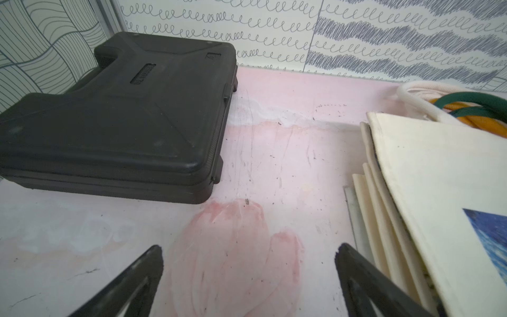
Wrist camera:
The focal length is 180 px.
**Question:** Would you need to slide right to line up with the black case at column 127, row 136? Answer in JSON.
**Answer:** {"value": false}

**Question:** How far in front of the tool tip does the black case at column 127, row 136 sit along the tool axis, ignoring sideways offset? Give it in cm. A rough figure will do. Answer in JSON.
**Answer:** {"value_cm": 7}

